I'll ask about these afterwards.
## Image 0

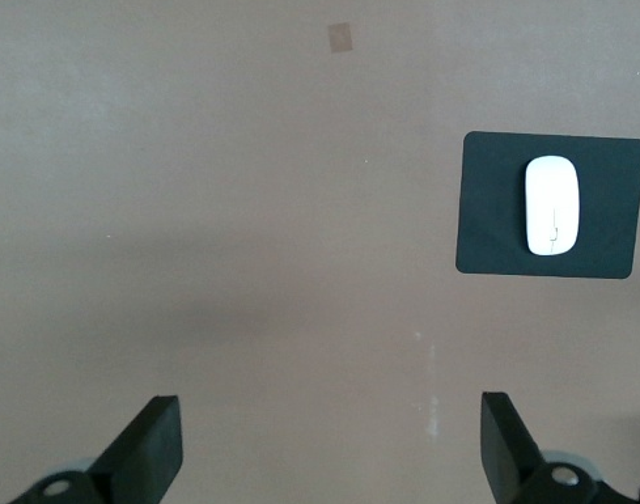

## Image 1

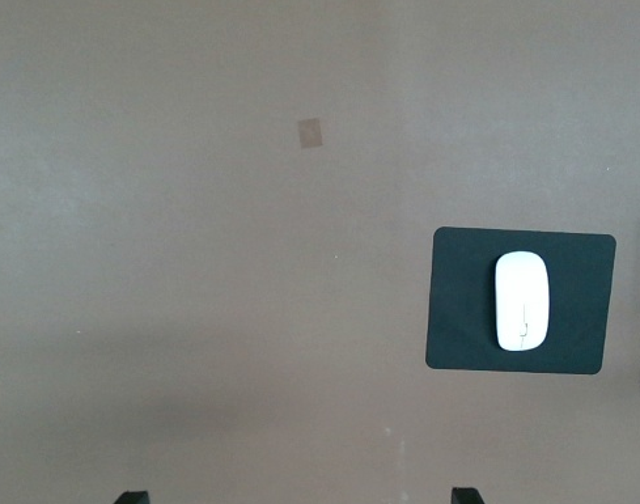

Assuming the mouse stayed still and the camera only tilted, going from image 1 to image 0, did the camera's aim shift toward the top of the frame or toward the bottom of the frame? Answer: toward the bottom of the frame
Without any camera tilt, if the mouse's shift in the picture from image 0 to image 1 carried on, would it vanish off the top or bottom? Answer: bottom
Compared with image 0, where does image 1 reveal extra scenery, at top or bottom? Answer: top
